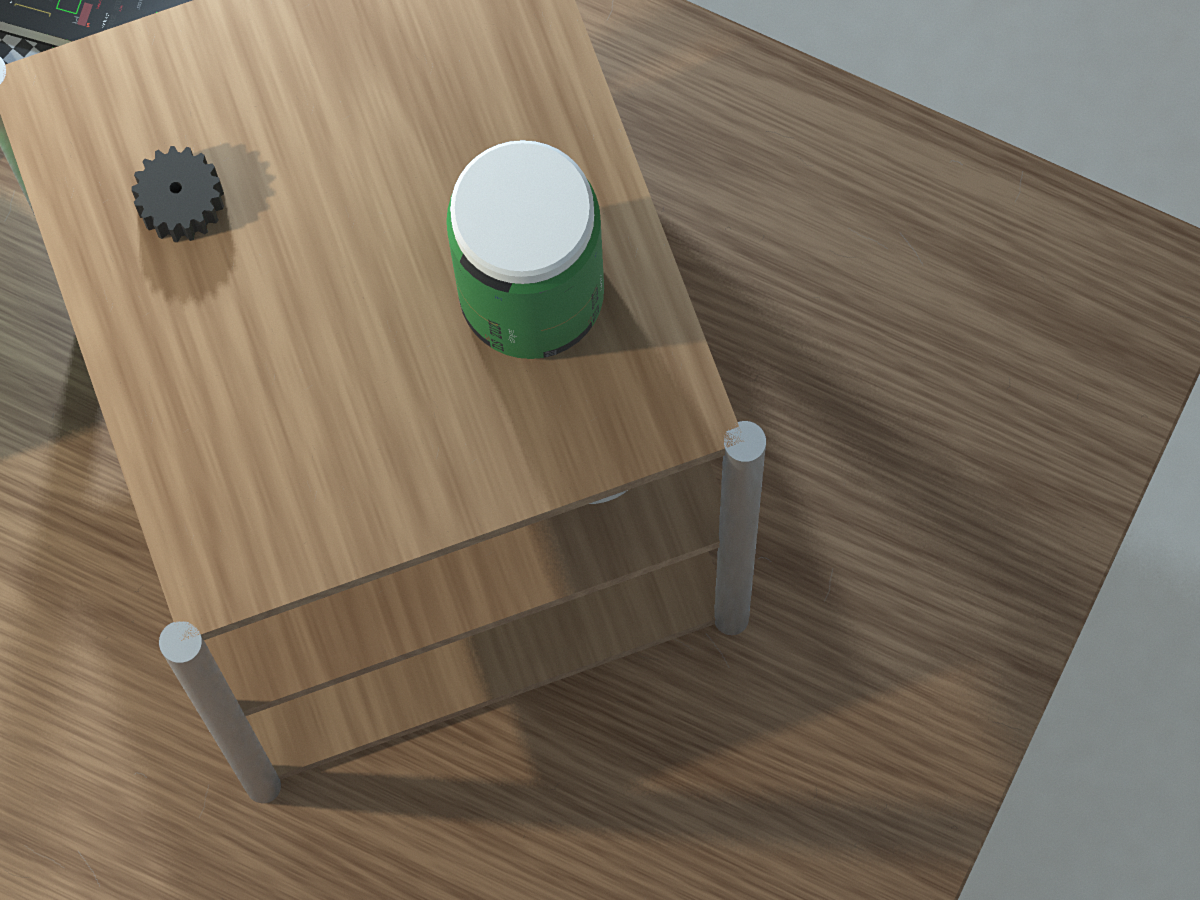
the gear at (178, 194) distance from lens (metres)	1.9
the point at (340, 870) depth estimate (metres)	2.3
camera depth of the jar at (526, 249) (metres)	1.8
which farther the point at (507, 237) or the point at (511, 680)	point at (511, 680)
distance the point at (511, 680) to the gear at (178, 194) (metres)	0.5
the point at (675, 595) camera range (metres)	2.3
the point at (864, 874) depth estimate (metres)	2.3
